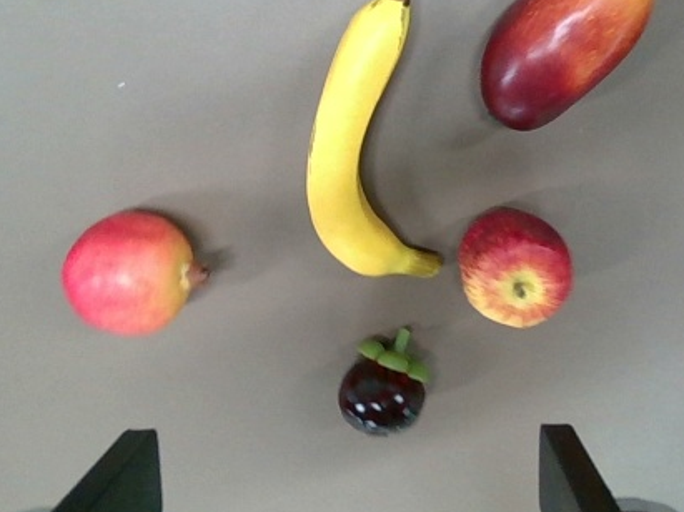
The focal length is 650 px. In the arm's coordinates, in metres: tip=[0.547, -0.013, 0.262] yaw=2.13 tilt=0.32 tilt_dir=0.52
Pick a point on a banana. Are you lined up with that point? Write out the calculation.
Banana: at (351, 142)
Going straight down, the gripper lands at: (381, 126)
Error right in the image ≈ -0.017 m
Error up in the image ≈ 0.000 m
Image right, in the arm's axes = (cos(yaw), sin(yaw)) = (cos(2.13), sin(2.13)) = (-0.531, 0.848)
Image up, in the arm's axes = (-sin(yaw), cos(yaw)) = (-0.848, -0.531)
Move = error right * image right + error up * image up = -0.017 * (-0.531, 0.848) + 0.000 * (-0.848, -0.531) = (0.009, -0.014) m
Target = tip + move = (0.547, -0.013) + (0.009, -0.014) = (0.556, -0.027) m
Length of the move = sqrt(0.009^2 + (-0.014)^2) = 0.017 m
Lined up (within 0.02 m)? 0.017 < 0.02, so yes
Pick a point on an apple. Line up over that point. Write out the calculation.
Apple: at (513, 266)
Going straight down, the gripper lands at: (381, 126)
Error right in the image ≈ 0.078 m
Error up in the image ≈ -0.071 m
Image right, in the arm's axes = (cos(yaw), sin(yaw)) = (cos(2.13), sin(2.13)) = (-0.531, 0.848)
Image up, in the arm's axes = (-sin(yaw), cos(yaw)) = (-0.848, -0.531)
Move = error right * image right + error up * image up = 0.078 * (-0.531, 0.848) + (-0.071) * (-0.848, -0.531) = (0.019, 0.104) m
Target = tip + move = (0.547, -0.013) + (0.019, 0.104) = (0.566, 0.091) m
Length of the move = sqrt(0.019^2 + 0.104^2) = 0.106 m
Lined up already (within 0.02 m)? 0.106 >= 0.02, so no
